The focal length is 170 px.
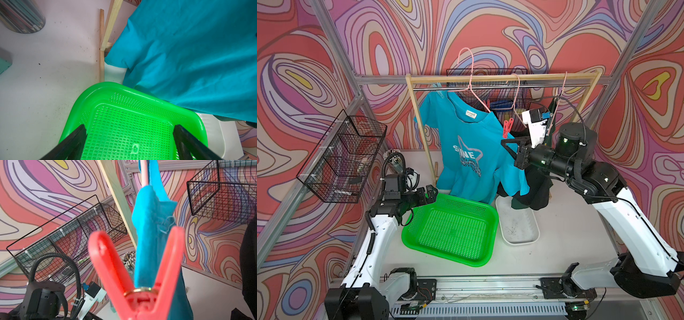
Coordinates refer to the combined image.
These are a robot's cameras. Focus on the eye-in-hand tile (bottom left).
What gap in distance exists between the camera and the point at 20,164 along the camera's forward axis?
59.0 cm

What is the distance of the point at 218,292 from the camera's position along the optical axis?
64.3 centimetres

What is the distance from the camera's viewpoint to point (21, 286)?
25.76 inches

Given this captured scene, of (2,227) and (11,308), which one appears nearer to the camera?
(2,227)

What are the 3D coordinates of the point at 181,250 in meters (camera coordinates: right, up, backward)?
(0.023, -0.004, -0.071)

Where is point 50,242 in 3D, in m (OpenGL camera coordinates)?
(-0.276, -0.012, -0.657)

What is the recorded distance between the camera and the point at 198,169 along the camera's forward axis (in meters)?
0.56

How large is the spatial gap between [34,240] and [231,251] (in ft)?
2.38

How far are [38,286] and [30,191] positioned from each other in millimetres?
364

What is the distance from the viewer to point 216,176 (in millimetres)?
501

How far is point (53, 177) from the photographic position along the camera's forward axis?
64.9 cm

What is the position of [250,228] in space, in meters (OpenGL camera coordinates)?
(0.233, 0.020, -0.305)

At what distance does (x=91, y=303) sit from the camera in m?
0.43

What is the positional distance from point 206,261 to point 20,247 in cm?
72.8

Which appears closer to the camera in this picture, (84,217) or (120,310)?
(120,310)

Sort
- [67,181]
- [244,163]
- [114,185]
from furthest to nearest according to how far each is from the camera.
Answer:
1. [67,181]
2. [244,163]
3. [114,185]

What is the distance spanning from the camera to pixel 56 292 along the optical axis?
38.1cm

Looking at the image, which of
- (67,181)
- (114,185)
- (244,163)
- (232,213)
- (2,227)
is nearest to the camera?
(114,185)

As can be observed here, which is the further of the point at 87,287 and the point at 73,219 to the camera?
the point at 73,219

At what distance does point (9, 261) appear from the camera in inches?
23.51

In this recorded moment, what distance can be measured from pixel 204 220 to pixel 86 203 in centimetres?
47.5

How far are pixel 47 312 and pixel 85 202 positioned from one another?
0.46 metres

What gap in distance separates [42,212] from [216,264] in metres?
0.71
